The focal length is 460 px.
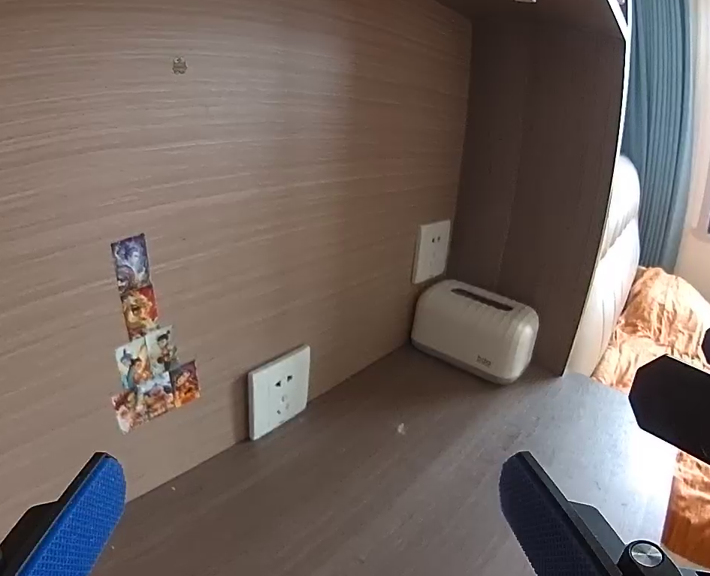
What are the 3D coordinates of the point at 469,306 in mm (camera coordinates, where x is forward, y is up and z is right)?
(627, -23, 159)

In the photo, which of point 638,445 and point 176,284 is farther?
point 638,445

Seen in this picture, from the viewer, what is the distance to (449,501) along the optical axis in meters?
0.410

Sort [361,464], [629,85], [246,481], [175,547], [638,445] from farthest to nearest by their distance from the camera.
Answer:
[629,85], [638,445], [361,464], [246,481], [175,547]

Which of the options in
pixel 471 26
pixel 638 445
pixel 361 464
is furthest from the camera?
pixel 471 26

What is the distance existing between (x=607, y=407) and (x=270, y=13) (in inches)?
24.89

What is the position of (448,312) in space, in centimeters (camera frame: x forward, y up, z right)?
(63.6, -3.3, 13.0)

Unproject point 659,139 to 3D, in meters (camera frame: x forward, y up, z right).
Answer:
(1.956, 0.811, 1.604)

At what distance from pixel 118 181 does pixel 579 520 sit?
12.38 inches

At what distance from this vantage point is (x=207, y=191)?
13.58 inches

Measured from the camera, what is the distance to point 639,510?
1.294 feet

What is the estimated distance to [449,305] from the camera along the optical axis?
63.9 centimetres

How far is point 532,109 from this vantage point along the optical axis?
1.926 ft

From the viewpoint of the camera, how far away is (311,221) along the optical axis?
453mm

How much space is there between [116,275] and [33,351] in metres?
0.082

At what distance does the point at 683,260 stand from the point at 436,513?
8.170 feet

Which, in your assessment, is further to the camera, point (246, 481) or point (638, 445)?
point (638, 445)

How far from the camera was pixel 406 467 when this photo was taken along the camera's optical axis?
0.451 meters

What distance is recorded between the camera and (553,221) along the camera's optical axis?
61.1 centimetres

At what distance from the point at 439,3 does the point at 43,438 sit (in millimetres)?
644

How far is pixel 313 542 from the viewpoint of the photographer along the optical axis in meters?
0.350

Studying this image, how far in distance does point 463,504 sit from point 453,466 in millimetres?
55
